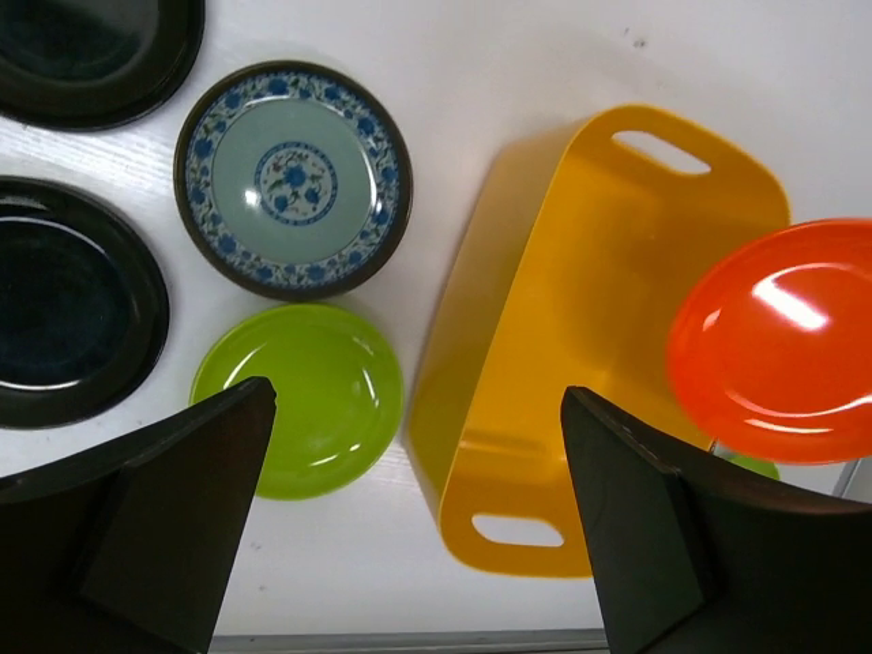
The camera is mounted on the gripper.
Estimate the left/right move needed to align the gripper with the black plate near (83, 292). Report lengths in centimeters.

20.9 cm to the left.

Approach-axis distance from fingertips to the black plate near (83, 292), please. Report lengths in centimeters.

14.0 cm.

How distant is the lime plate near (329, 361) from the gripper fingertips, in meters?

0.251 m.

